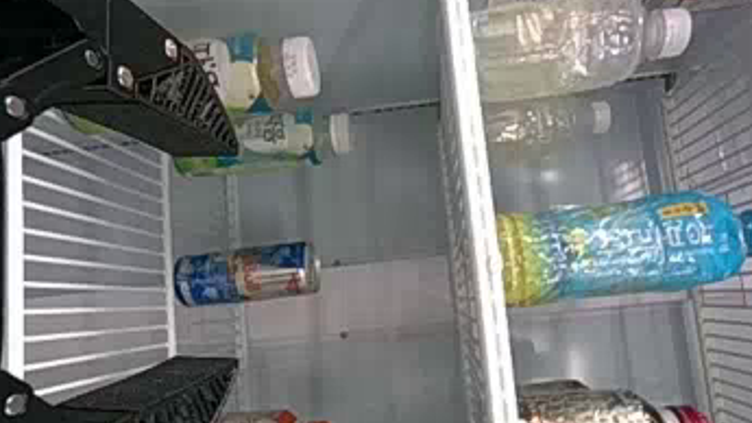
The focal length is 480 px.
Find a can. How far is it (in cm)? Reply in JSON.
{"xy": [264, 271], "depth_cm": 44.0}
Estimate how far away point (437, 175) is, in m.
0.603
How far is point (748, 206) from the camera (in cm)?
47.5
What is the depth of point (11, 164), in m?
0.286
